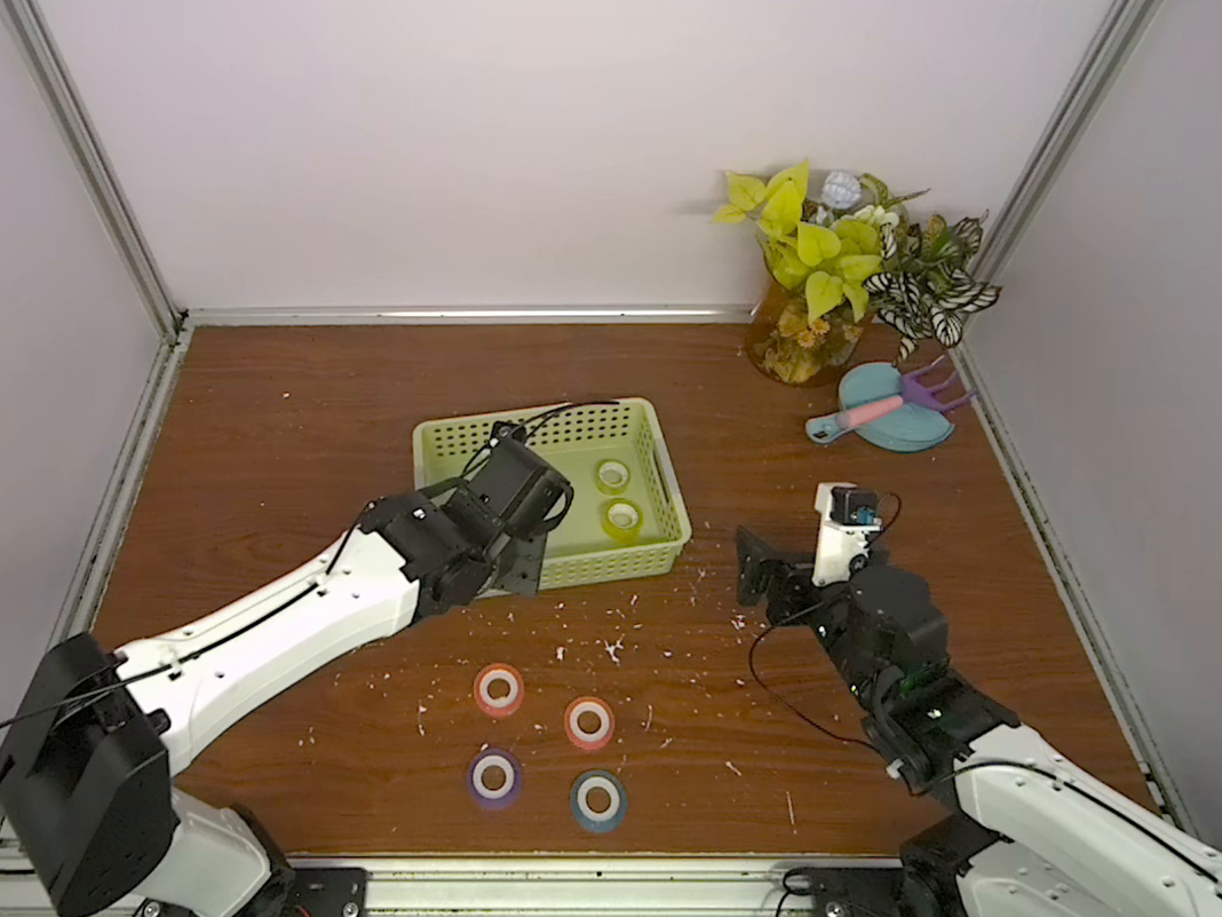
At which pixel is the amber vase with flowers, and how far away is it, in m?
(799, 347), 1.099 m
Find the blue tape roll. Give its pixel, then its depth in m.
(598, 796), 0.810 m
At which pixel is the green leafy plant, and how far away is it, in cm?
(911, 277), 91.0 cm
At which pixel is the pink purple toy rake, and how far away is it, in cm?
(913, 393), 113.3 cm
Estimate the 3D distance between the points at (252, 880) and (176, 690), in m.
0.275
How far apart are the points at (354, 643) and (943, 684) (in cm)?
46.6
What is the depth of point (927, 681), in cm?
64.6
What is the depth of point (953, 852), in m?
0.649
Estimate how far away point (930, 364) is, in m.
1.167
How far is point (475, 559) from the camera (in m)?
0.589
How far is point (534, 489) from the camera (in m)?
0.633
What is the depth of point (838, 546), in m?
0.740
